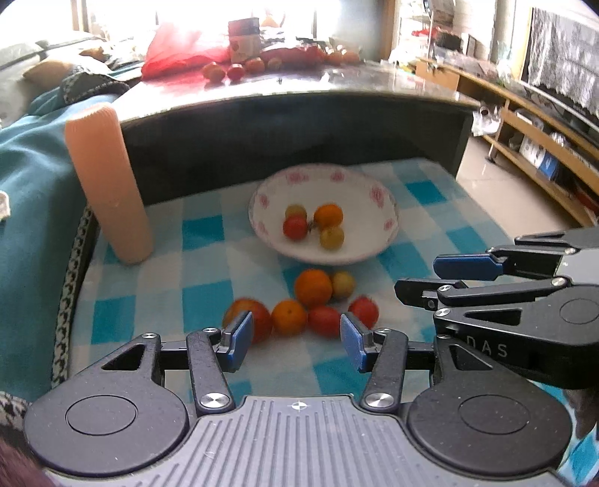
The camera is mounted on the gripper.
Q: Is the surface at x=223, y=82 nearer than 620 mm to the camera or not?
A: yes
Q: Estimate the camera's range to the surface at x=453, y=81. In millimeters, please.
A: ~1217 mm
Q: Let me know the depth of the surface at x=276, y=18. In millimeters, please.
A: ~2614 mm
